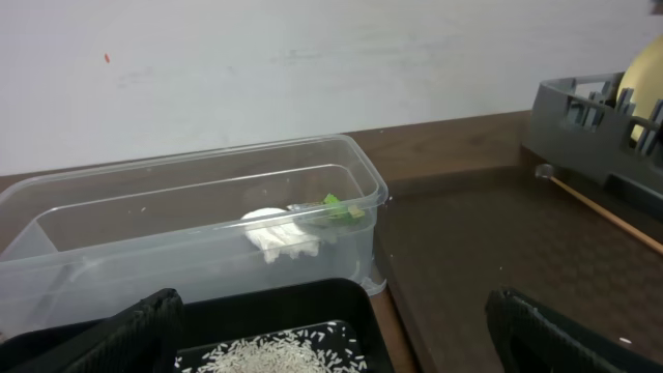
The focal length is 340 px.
I need to move sideways to line up with the white tissue, and the move is 4 cm to the left.
The white tissue lies at roughly 26 cm from the camera.
